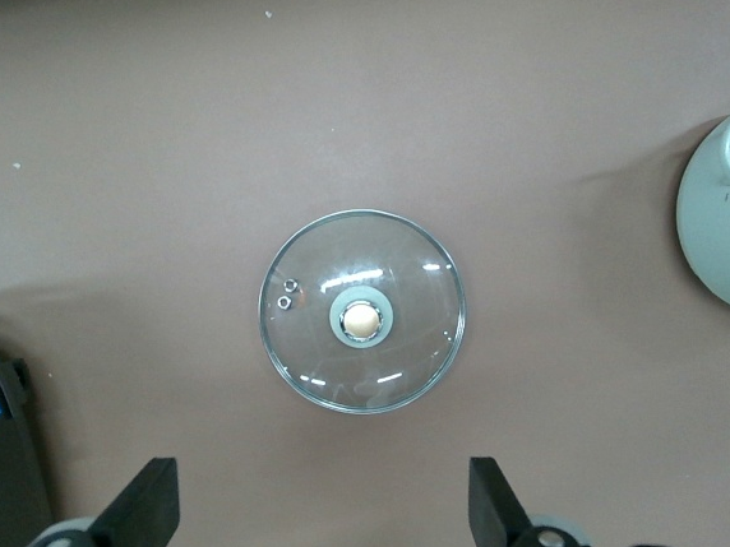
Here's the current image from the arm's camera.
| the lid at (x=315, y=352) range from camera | 57.8 cm |
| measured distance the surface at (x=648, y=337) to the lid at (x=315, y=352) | 39.5 cm |
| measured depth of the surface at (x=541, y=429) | 59.0 cm |
